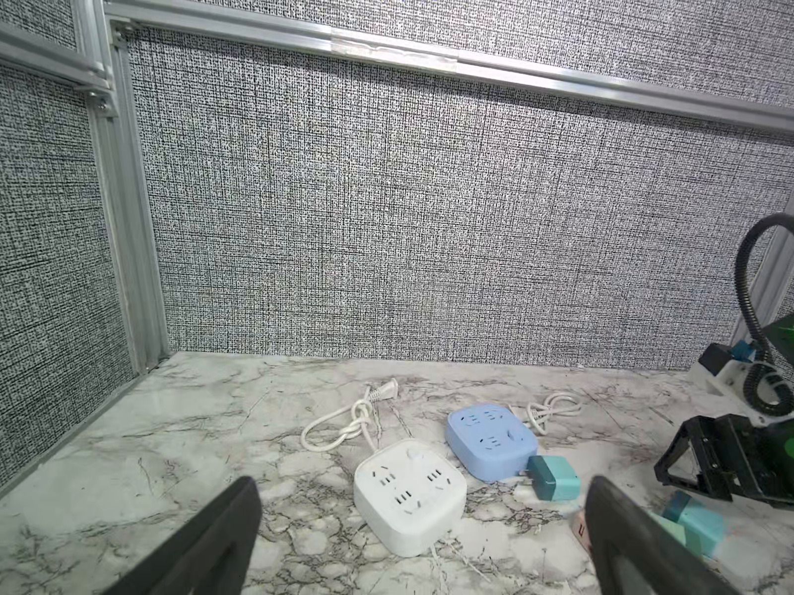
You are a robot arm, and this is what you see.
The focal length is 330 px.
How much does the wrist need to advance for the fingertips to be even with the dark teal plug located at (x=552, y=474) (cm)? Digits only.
19.0
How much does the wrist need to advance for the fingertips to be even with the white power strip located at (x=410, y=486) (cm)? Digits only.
16.1
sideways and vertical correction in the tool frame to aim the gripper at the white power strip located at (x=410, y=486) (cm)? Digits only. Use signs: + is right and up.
[-0.7, -21.3]
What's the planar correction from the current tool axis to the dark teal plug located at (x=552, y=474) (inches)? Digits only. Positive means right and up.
[5.9, -9.3]
